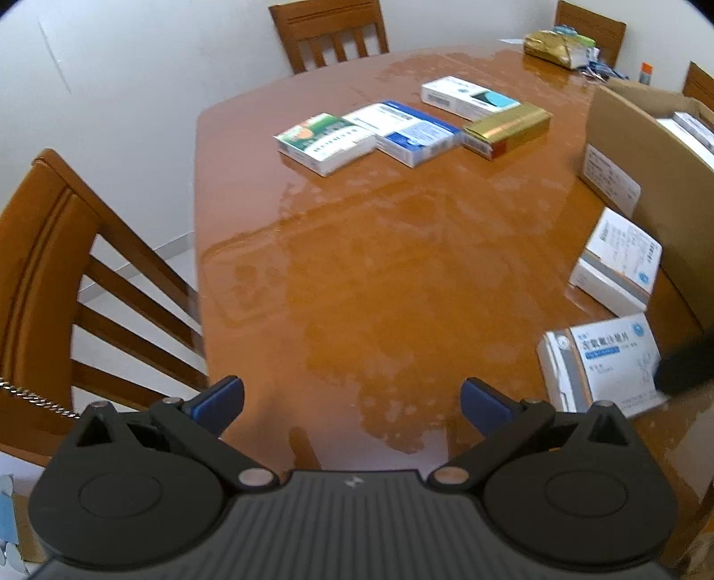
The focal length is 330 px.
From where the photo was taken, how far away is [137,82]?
0.70 metres

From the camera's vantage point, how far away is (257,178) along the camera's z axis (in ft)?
1.02

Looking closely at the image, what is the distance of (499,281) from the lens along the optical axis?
20.6cm

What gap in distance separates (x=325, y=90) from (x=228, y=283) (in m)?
0.36

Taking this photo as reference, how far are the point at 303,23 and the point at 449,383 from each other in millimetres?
1053

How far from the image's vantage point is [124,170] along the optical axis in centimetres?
90.9

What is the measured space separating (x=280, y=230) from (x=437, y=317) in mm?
144

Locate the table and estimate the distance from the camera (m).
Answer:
[379,268], 0.226 m

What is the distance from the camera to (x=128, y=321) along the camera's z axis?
1117mm

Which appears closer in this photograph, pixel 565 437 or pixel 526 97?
pixel 565 437

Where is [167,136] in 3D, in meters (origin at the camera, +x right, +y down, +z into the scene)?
(-0.629, -0.558, 0.896)

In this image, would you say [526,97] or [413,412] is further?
[526,97]

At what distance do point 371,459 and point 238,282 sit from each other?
157 millimetres

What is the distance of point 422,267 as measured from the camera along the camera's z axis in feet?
0.72

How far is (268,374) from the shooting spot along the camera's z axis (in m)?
0.19

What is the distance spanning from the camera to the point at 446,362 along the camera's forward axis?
0.599 feet

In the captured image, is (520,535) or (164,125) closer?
(520,535)

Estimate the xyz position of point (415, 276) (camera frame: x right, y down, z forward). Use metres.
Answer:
(0.041, -0.016, 0.218)
